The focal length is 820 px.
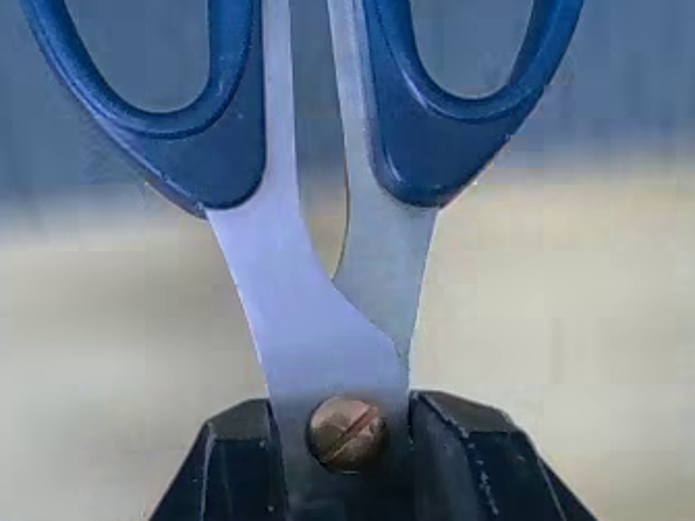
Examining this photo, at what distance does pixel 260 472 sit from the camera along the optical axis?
7.7cm

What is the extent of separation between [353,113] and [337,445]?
4.1 centimetres

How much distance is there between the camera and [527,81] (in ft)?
0.348

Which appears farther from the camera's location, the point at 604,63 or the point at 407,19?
the point at 604,63

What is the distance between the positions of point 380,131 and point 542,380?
0.153m

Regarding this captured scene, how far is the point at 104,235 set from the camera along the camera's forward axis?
9.74 inches

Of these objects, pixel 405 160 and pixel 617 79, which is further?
pixel 617 79

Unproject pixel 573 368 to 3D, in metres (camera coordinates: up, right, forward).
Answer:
(-0.032, 0.065, 0.240)

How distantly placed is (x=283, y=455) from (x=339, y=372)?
0.039ft

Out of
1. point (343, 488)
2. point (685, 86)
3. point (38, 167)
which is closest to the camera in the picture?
point (343, 488)

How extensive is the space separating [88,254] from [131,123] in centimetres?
15.6

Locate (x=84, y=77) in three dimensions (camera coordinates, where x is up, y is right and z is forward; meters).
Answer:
(0.022, -0.031, 0.097)

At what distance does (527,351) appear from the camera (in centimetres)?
24.1

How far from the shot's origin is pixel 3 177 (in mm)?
237

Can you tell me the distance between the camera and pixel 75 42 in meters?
0.098

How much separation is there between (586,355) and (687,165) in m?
0.092

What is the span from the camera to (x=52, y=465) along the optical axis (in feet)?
0.674

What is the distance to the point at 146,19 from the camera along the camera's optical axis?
0.208 metres

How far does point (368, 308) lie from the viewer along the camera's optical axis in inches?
3.97

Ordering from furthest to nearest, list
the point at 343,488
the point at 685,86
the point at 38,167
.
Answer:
1. the point at 685,86
2. the point at 38,167
3. the point at 343,488

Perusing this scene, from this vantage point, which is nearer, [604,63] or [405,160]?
[405,160]

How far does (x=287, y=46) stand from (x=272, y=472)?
0.054 meters

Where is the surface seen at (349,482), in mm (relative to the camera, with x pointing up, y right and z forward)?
(-26, 0, 94)
